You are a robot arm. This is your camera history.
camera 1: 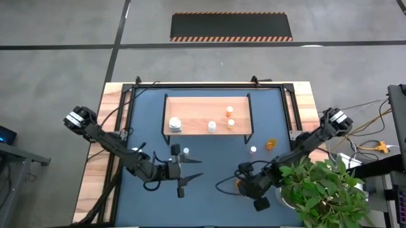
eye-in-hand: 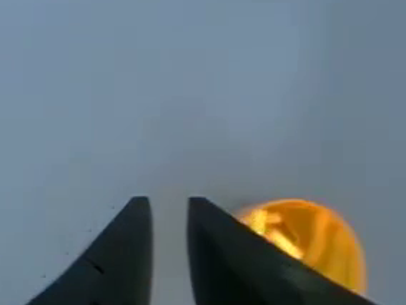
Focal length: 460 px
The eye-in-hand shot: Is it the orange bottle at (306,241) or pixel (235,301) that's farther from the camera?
The orange bottle at (306,241).
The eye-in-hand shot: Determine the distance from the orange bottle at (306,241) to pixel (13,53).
16 cm.
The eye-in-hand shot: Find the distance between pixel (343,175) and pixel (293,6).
8 cm.
